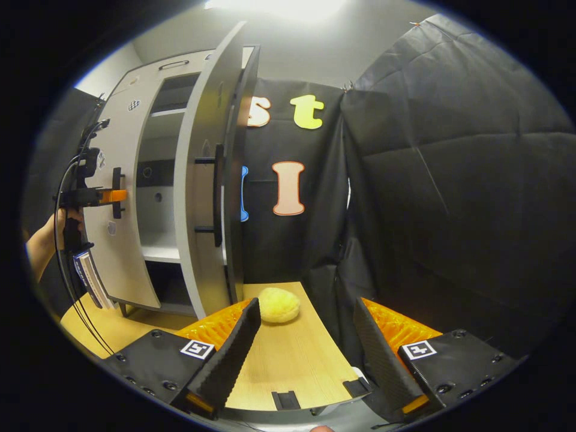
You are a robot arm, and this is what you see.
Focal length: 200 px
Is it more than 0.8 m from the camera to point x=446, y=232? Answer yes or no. no
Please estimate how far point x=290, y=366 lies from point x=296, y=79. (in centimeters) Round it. About 160 cm apart.
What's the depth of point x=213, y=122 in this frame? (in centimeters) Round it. About 27 cm from the camera.
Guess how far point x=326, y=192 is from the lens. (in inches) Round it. The camera is 44 in from point x=326, y=192.
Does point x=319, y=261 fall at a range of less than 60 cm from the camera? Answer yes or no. no
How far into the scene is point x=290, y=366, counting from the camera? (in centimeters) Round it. It's 41 cm away.
